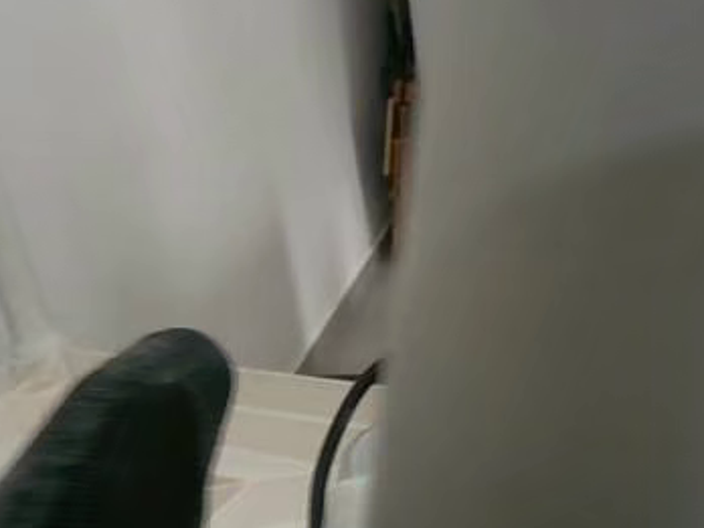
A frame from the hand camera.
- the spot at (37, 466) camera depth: 69 mm
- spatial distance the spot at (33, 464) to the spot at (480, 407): 37 mm
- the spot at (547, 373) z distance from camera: 59 mm
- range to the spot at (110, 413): 75 mm
